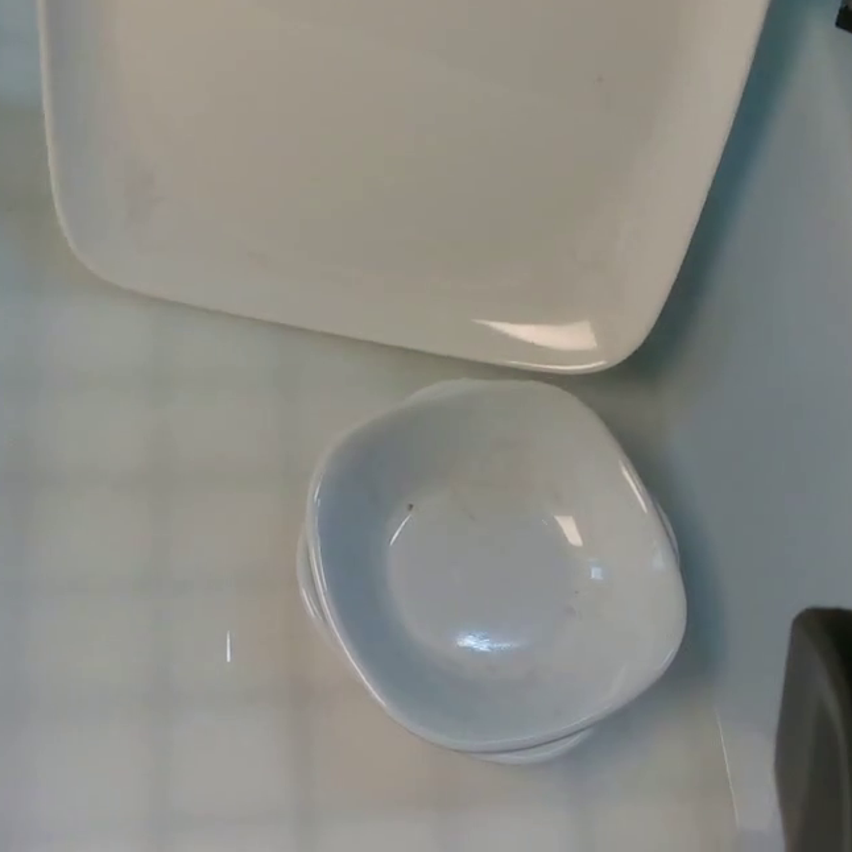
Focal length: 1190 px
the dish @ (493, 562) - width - 126mm.
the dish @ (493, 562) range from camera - 443mm.
